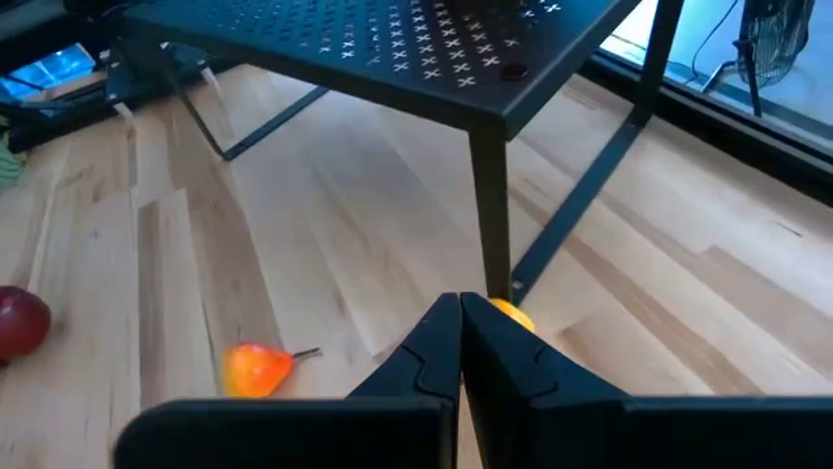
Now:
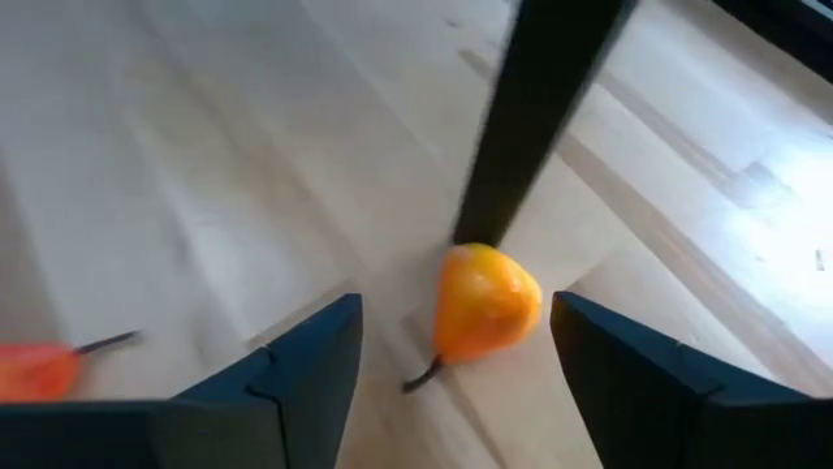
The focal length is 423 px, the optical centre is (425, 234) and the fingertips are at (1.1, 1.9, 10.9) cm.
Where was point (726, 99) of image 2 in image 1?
[694, 202]
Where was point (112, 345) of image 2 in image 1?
[308, 355]
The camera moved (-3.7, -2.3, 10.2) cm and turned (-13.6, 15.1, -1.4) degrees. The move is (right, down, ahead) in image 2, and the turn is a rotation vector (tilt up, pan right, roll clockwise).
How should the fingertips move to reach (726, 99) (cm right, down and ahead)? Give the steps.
In image 1: (694, 202)
Lens distortion: small
Corrected for the turn = (694, 202) rotated by (13.6, -15.1, 1.4) degrees = (566, 112)
Disparity in x = 566 - 726 = -160 px
Pixels from centre = 566 - 425 = 141 px
Depth = (focal length * move right - pixels from centre * move ahead) / disparity = (423 * (-3.7) - 141 * 10.2) / (-160) = (-1565.1 - 1438.2) / (-160) = -3003.3 / (-160) = 18.8 cm
Right of the camera ~ 13.6 cm
Down from the camera ~ -6.1 cm
Offset = (right, down, depth) - fingertips = (13.6, -6.1, 18.8) - (1.1, 1.9, 10.9) = (12.5, -8.0, 7.9) cm
Between the fingers? no
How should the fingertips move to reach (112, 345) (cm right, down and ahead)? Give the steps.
In image 1: (308, 355)
Lens distortion: small
Corrected for the turn = (308, 355) rotated by (13.6, -15.1, 1.4) degrees = (181, 254)
Disparity in y = 254 - 345 = -91 px
Pixels from centre = 254 - 234 = 20 px
Depth = (focal length * move down - pixels from centre * move ahead) / disparity = (423 * (-2.3) - 20 * 10.2) / (-91) = (-972.9 - 204) / (-91) = -1176.9 / (-91) = 12.9 cm
Right of the camera = (x - centre x) * depth / focal length = (112 - 425) * 12.9 / 423 = -9.5 cm
Down from the camera = (y - centre y) * depth / focal length = (345 - 234) * 12.9 / 423 = 3.4 cm
Offset = (right, down, depth) - fingertips = (-9.5, 3.4, 12.9) - (1.1, 1.9, 10.9) = (-10.6, 1.5, 2.0) cm
Between the fingers? no
